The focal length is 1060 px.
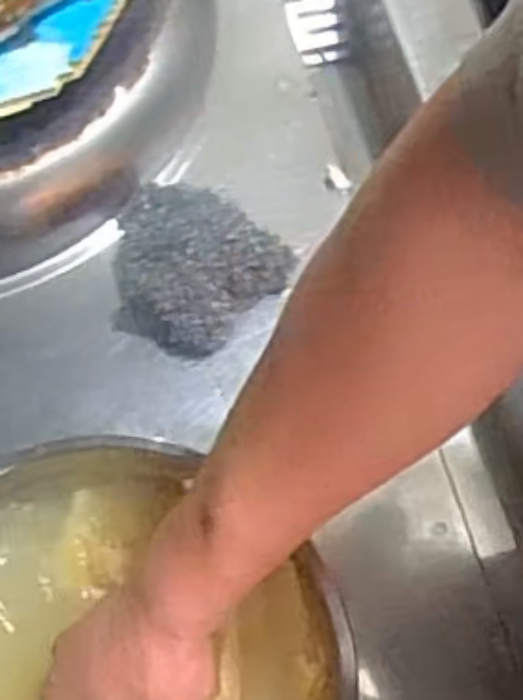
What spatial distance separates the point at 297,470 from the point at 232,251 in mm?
316

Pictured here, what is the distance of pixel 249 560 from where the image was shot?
458 millimetres

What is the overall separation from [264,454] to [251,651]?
0.565 feet

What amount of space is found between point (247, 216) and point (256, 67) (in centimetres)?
13.0

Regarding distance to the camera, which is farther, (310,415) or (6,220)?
(6,220)

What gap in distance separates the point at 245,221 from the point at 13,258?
167mm

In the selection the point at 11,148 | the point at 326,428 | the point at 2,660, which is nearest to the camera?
the point at 326,428

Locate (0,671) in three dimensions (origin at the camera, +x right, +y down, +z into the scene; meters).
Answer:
(-0.152, 0.187, 0.605)

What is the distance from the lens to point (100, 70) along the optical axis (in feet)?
2.449

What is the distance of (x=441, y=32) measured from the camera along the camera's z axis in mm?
854

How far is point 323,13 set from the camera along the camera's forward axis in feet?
2.860

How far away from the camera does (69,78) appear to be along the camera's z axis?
2.292ft

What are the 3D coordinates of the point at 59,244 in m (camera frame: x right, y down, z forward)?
(-0.145, -0.076, 0.765)

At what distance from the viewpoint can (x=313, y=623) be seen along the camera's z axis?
57.6cm

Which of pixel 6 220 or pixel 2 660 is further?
pixel 6 220

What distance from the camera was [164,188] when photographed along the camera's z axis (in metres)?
0.769

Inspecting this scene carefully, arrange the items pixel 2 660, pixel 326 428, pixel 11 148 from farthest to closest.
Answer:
pixel 11 148 → pixel 2 660 → pixel 326 428

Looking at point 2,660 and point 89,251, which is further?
point 89,251

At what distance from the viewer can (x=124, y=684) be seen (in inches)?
19.33

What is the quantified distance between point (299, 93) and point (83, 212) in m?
0.196

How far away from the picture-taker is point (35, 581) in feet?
2.056

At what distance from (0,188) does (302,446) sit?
393 millimetres

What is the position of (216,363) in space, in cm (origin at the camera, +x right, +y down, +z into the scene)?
(-3.1, 1.0, 73.3)
